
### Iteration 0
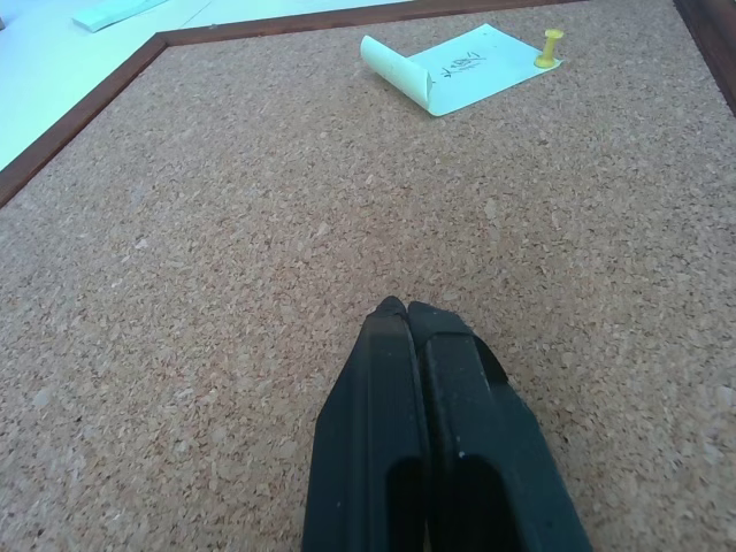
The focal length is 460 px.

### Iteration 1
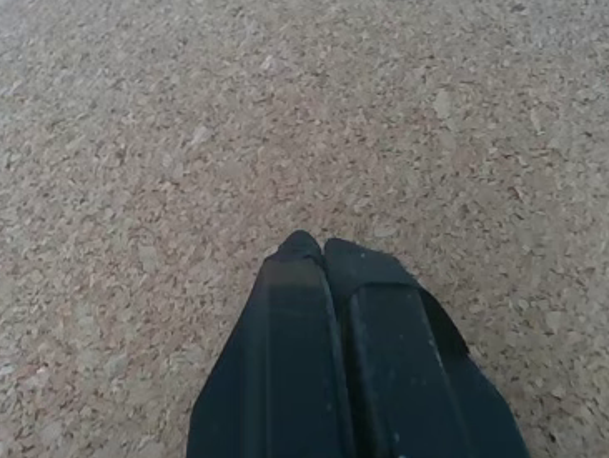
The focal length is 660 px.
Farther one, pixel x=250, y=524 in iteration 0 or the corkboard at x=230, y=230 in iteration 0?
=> The corkboard at x=230, y=230 in iteration 0.
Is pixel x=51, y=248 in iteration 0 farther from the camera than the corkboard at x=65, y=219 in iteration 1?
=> Yes.
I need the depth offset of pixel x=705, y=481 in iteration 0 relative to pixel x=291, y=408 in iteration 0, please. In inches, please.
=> -0.9 inches.
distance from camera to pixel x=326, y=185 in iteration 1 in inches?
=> 4.7 inches.
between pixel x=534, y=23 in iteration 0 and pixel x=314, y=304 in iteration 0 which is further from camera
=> Pixel x=534, y=23 in iteration 0.
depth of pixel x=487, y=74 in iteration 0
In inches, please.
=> 7.0 inches.
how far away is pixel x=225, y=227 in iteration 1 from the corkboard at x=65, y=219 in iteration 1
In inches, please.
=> 1.3 inches.
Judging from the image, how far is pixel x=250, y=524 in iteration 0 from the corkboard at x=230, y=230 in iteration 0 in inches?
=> 3.4 inches.
